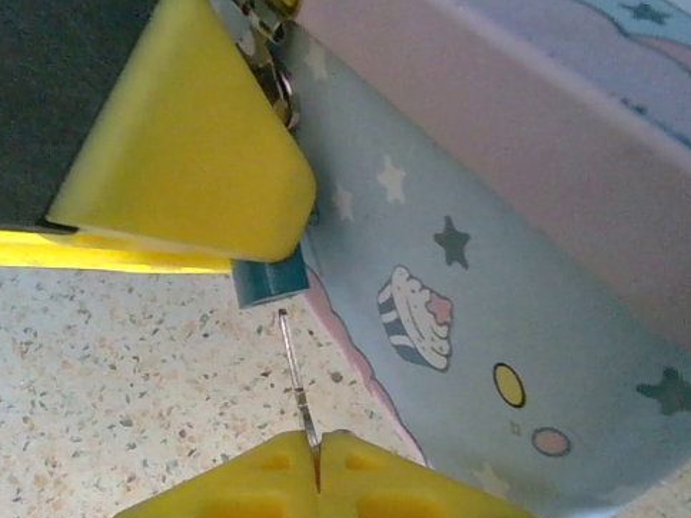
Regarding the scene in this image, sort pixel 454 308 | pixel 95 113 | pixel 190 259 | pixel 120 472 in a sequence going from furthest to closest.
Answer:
pixel 120 472
pixel 190 259
pixel 454 308
pixel 95 113

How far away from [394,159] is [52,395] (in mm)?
164

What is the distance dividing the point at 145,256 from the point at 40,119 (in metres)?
0.051

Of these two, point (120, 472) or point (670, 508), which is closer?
point (670, 508)

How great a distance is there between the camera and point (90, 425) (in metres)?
0.180

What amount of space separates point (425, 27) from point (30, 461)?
7.31 inches

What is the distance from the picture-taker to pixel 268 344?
0.183 meters

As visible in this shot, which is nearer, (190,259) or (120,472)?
(190,259)

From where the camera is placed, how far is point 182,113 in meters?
0.066

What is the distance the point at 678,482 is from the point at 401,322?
0.340 ft

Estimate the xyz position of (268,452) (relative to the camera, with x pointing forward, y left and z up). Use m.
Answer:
(0.083, 0.012, -0.029)

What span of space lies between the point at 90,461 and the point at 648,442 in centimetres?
16.4

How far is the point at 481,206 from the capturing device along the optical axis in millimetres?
71

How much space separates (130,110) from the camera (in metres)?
0.061

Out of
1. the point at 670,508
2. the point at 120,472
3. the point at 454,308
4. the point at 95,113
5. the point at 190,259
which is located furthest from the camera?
the point at 120,472

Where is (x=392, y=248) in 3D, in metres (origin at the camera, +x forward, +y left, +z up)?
(0.088, -0.007, 0.002)

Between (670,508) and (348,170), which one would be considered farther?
(670,508)

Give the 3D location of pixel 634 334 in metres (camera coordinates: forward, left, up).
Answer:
(0.061, -0.031, -0.008)

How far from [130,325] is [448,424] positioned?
13.7 cm

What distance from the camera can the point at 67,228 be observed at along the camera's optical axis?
0.061 m

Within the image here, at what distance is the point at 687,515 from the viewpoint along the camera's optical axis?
0.144 m

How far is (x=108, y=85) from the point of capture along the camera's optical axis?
0.198 ft

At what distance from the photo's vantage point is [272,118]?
8.0 cm
